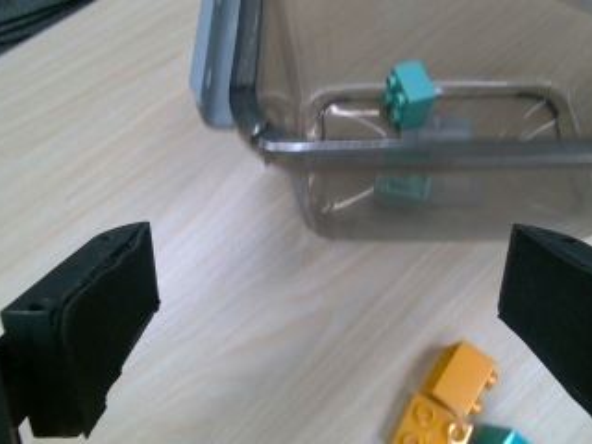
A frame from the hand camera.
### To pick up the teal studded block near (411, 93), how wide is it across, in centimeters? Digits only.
3.4

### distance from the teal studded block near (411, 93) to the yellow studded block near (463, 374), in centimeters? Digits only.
17.3

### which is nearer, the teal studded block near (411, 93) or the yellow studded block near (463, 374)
yellow studded block

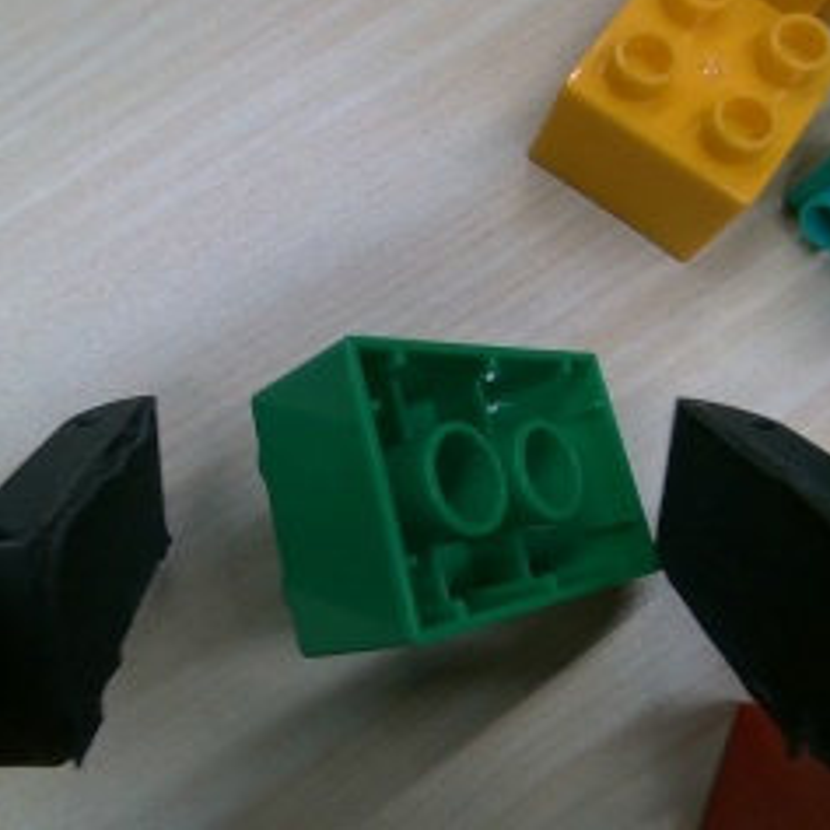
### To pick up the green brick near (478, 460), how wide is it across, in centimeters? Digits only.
2.8

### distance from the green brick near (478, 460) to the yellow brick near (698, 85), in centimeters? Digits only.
7.1

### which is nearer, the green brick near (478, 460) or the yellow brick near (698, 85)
green brick

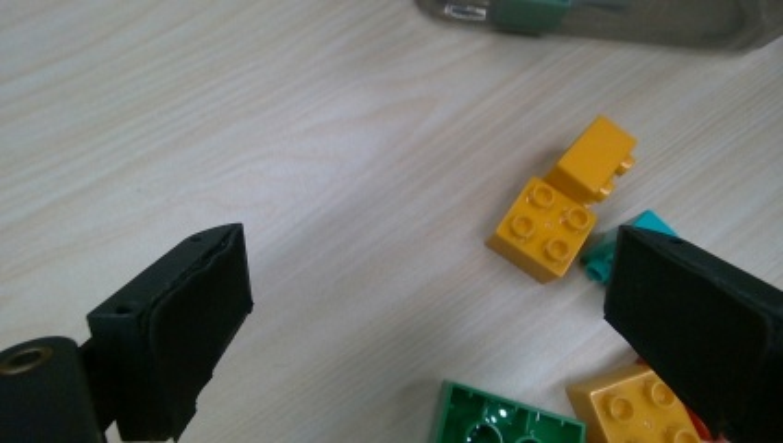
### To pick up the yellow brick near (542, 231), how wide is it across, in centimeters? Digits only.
3.0

